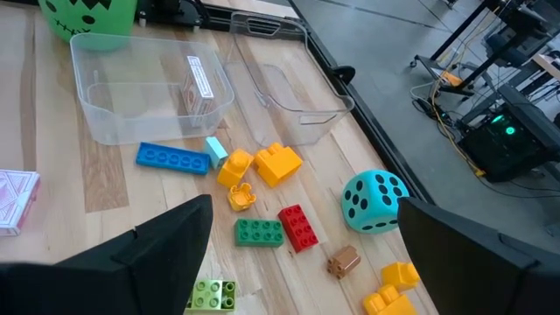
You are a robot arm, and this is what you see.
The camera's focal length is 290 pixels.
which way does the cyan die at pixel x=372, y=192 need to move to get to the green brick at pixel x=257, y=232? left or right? left
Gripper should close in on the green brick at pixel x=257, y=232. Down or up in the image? down
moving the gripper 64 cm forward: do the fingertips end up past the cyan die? yes
